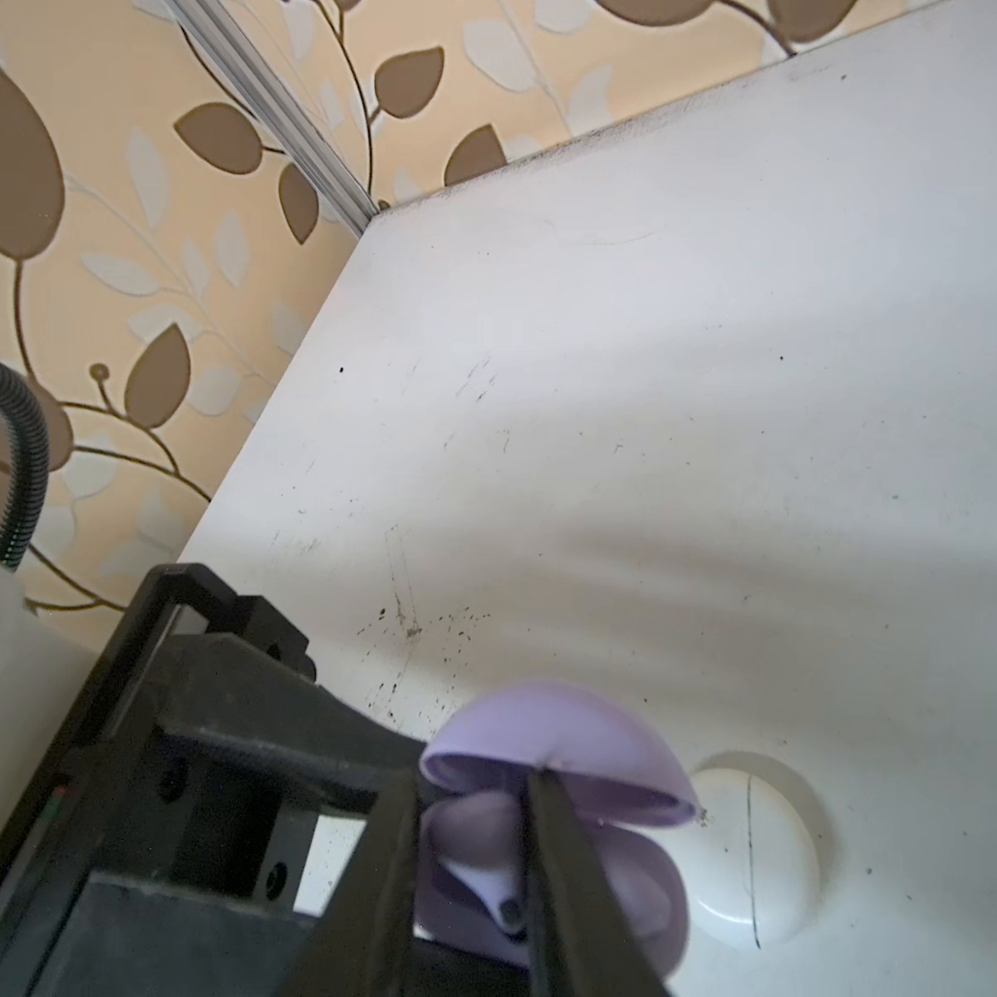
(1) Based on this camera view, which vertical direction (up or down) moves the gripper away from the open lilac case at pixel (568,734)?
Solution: Down.
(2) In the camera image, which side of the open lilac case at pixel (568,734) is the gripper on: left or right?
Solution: Left.
